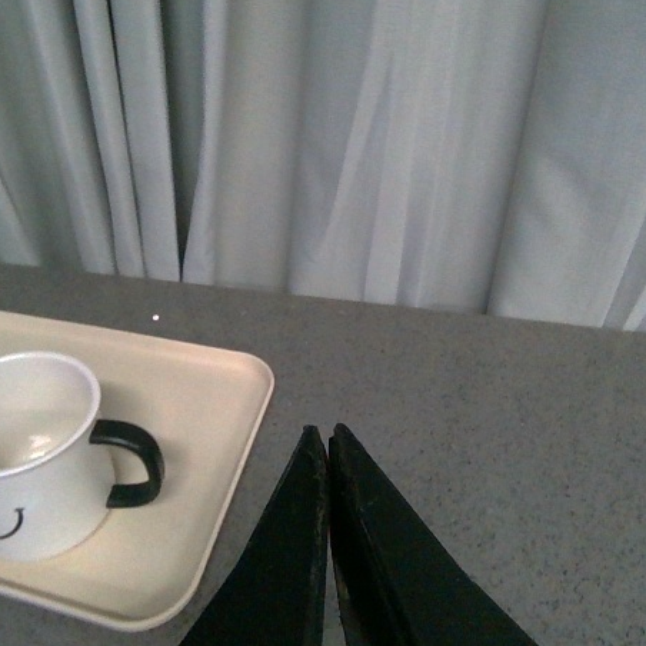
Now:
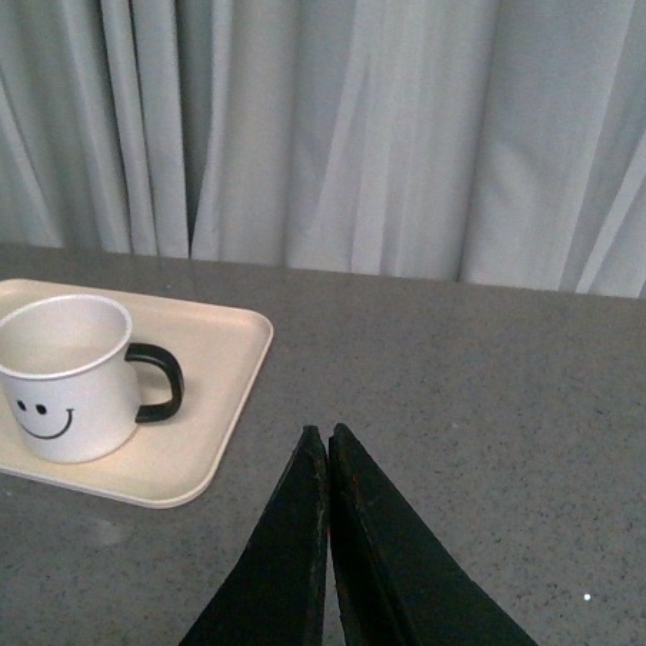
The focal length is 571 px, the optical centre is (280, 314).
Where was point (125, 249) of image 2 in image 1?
[108, 269]
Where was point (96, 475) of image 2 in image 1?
[58, 577]
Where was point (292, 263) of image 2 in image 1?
[296, 290]
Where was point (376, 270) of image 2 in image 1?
[392, 300]
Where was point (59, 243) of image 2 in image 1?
[34, 261]
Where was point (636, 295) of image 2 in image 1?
out of view
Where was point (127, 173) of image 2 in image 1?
[109, 187]
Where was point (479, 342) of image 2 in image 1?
[514, 393]
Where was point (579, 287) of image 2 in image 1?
[628, 324]
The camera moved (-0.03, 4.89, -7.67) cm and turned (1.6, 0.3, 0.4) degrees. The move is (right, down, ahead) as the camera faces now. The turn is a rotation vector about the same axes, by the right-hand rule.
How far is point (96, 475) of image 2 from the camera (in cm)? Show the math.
Same point in image 1: (58, 577)
Lens distortion: small
Corrected for the turn = (58, 577) rotated by (-1.6, -0.3, -0.4) degrees = (53, 599)
Shift in y = 599 - 475 = 124 px
Pixels from centre = 599 - 314 = 285 px
Depth = (focal length * move down - pixels from centre * move ahead) / shift = (571 * 4.89 - 285 * (-7.67)) / 124 = (2792.19 - (-2185.95)) / 124 = 4978.14 / 124 = 40.1 cm
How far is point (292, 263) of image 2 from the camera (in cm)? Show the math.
Same point in image 1: (296, 290)
Lens distortion: small
Corrected for the turn = (296, 290) rotated by (-1.6, -0.3, -0.4) degrees = (293, 306)
Shift in y = 306 - 263 = 43 px
Pixels from centre = 306 - 314 = -8 px
Depth = (focal length * move down - pixels from centre * move ahead) / shift = (571 * 4.89 - (-8) * (-7.67)) / 43 = (2792.19 - 61.36) / 43 = 2730.83 / 43 = 63.5 cm
